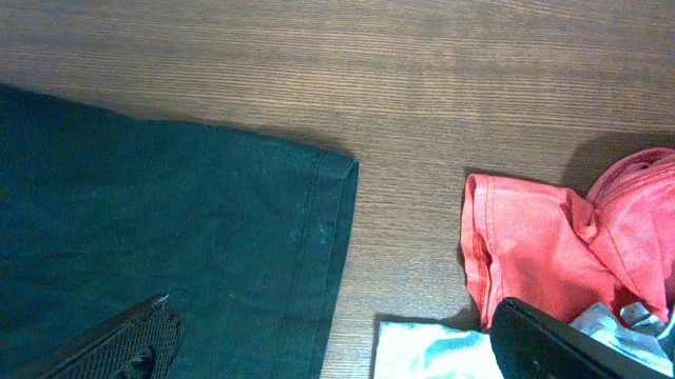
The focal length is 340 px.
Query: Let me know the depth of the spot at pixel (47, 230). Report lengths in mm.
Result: 241
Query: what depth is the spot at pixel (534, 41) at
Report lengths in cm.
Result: 28.4
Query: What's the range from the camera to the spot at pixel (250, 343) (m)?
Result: 0.243
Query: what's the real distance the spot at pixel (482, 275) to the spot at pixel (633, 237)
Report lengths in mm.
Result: 108
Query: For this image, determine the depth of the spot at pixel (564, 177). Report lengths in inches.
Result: 10.8
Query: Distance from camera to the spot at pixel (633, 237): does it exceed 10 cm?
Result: yes
